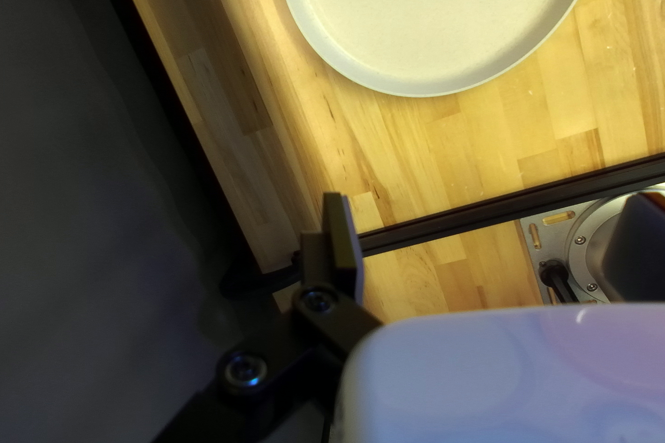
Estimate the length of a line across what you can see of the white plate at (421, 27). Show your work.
Physical size ~ 21.3 cm
Opposite edges: (300, 28), (554, 28)
Apparent size = 554 - 300 = 254 px
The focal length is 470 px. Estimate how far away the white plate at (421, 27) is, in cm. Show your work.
Depth = focal length * physical size / apparent size = 470 * 21.3 / 254 = 39.4 cm
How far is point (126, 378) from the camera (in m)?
0.457
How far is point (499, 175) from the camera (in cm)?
45.7
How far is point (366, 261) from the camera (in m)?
0.523
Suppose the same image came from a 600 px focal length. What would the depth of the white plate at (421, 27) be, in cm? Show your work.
Depth = focal length * physical size / apparent size = 600 * 21.3 / 254 = 50.3 cm
